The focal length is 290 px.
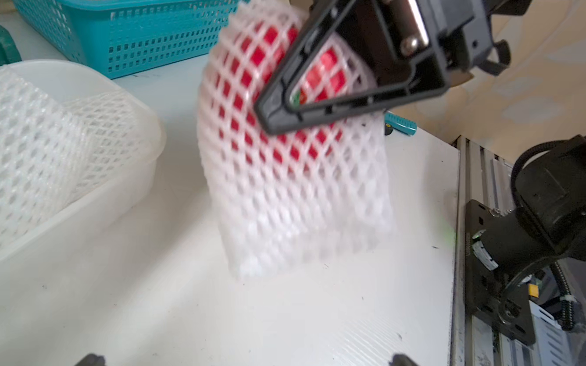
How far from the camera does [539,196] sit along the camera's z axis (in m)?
0.35

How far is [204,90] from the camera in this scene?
134 mm

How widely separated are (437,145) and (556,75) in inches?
7.93

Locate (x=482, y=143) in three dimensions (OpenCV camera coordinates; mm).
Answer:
(369, -70, 663)

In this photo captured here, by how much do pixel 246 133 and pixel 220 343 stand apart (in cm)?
16.7

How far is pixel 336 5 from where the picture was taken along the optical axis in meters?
0.13

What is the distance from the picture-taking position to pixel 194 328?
217 millimetres

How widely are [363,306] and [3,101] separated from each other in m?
0.31

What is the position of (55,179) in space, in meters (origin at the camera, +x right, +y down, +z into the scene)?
(-0.156, -0.002, 0.171)

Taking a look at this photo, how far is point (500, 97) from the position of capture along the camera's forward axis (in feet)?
2.02

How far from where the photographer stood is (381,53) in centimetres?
14.6

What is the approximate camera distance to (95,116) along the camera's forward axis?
9.19 inches

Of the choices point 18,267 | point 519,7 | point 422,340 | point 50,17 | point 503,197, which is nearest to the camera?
point 18,267

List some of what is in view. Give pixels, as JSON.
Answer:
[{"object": "net", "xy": [293, 196]}]

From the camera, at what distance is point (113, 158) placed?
0.23 metres

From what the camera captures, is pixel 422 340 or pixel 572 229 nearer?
pixel 422 340

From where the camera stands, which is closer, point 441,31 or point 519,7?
point 441,31

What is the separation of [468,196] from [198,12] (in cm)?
48.5
